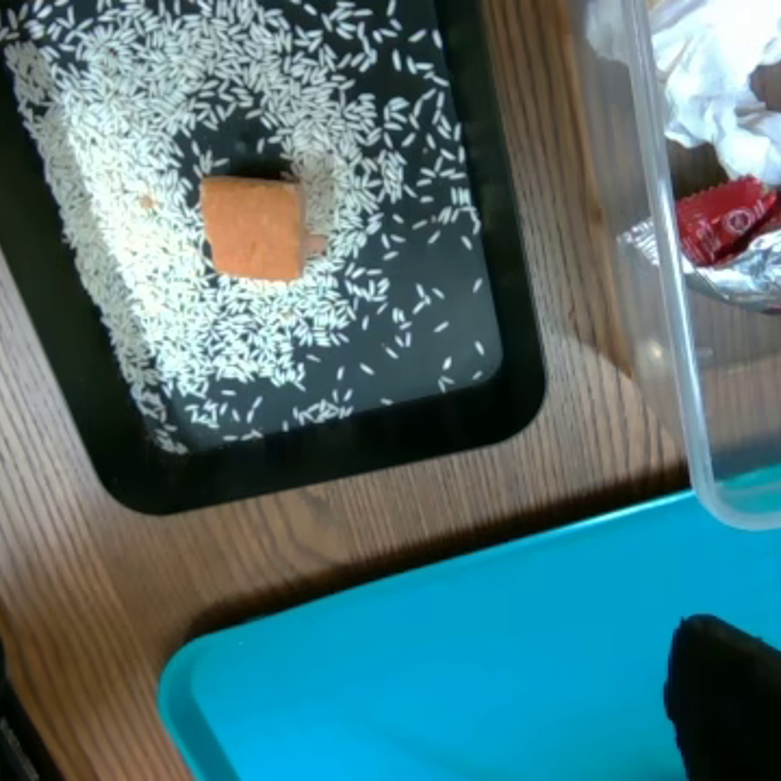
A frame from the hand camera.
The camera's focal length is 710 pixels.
How far does the camera sit from the black tray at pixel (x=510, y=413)? (Unit: meters)
0.290m from the camera.
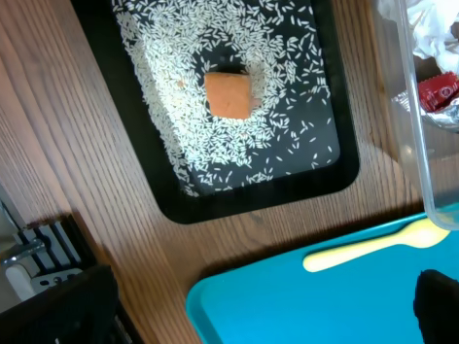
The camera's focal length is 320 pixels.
How far does the camera sit from the white napkin at pixel (x=434, y=31)? (Unit: meters)
0.224m from the camera.
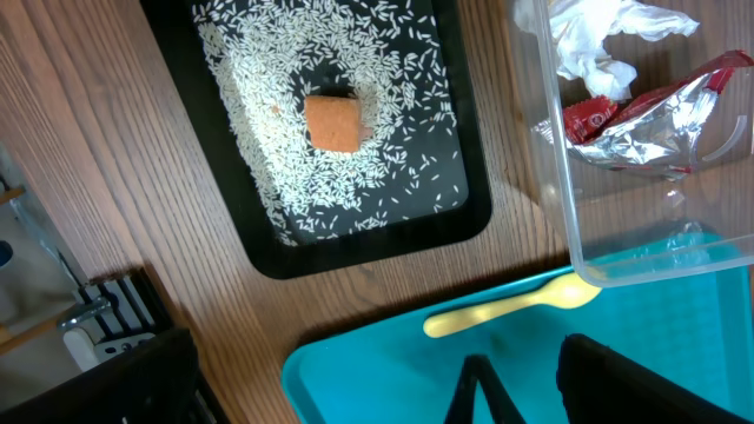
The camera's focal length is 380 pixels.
How far does the camera sit from the black tray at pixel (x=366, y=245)? (Unit: meters)
0.312m from the camera.
